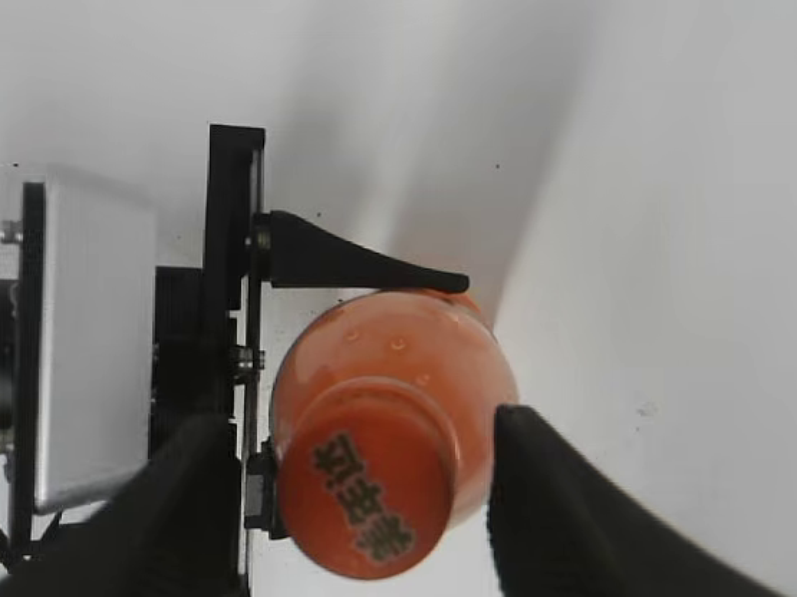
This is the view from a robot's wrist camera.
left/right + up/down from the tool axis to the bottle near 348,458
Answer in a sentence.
0.2 cm to the left and 0.4 cm up should do it.

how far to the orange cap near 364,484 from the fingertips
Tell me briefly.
Approximately 0.6 cm.

